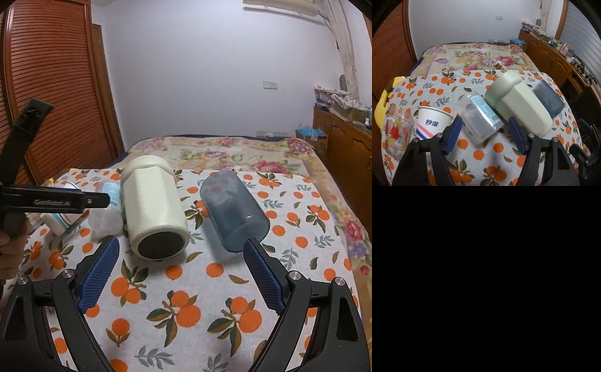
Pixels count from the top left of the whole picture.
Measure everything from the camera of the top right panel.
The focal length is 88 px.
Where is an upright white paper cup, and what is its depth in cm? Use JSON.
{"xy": [432, 124], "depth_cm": 10.5}
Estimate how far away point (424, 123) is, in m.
0.101
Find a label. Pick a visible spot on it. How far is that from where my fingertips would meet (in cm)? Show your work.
Where the fingertips would meet: at (485, 117), depth ~ 13.1 cm
Label: at (486, 109), depth ~ 14.2 cm
Ahead = object depth - fingertip depth = 14.2 - 13.1 = 1.1 cm
Right of the fingertips ~ 0.1 cm
Down from the fingertips ~ -1.1 cm
Total distance = sqrt(ahead**2 + right**2 + down**2) = sqrt(1.1**2 + 0.1**2 + (-1.1)**2) = 1.6 cm
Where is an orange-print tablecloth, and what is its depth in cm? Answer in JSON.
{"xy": [480, 154], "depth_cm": 13.8}
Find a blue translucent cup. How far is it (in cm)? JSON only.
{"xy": [548, 98], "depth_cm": 18.0}
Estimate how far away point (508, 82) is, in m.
0.142
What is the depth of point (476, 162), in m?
0.127
